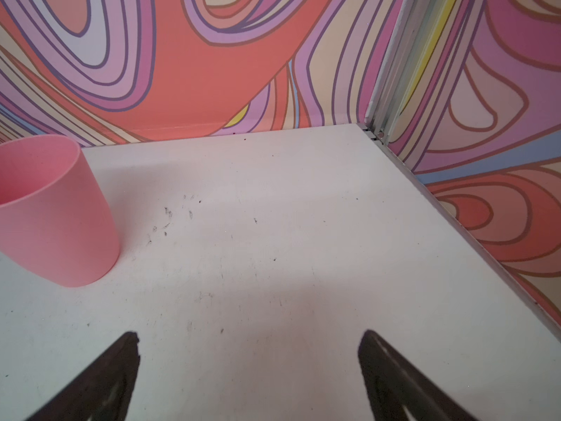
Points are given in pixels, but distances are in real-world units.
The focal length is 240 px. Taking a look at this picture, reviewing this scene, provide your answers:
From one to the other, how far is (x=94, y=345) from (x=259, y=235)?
162 mm

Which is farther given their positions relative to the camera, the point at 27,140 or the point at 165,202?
the point at 165,202

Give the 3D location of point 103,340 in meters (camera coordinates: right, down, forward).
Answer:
(-0.136, 0.094, 0.162)

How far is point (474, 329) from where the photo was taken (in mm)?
204

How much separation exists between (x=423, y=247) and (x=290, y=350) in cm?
16.3

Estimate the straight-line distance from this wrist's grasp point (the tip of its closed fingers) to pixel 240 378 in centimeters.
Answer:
9.0

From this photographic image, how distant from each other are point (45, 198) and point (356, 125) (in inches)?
16.38

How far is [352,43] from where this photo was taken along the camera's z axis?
1.227ft

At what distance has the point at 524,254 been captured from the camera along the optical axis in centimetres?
28.6

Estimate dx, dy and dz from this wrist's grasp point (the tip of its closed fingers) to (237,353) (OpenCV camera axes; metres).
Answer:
(-0.016, 0.048, 0.077)

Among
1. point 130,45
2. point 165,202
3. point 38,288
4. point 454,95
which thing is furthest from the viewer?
point 454,95

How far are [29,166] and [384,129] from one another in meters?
0.490

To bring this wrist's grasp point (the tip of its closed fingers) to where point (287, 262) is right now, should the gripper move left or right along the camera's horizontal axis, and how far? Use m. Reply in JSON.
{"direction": "right", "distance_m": 0.020}

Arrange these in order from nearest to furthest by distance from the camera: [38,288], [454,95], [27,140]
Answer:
[27,140] → [38,288] → [454,95]

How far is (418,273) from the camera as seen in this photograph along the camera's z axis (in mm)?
233

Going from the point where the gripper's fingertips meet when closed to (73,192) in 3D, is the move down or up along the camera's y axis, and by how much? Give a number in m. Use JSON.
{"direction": "up", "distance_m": 0.062}

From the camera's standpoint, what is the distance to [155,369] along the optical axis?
6.13 inches

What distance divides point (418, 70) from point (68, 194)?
46.3 cm

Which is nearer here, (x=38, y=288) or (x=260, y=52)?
(x=38, y=288)

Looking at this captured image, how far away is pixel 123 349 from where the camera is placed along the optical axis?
7.6 centimetres

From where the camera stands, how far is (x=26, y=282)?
0.183m

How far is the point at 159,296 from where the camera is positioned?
0.624ft

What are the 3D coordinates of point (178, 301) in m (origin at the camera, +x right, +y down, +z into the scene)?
(-0.087, 0.073, 0.189)

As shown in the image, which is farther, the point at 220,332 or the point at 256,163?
the point at 256,163

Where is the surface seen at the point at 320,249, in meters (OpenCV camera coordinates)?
(0.037, 0.036, 0.241)

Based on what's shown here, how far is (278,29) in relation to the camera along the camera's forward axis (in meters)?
0.336

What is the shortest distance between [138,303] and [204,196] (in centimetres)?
13.2
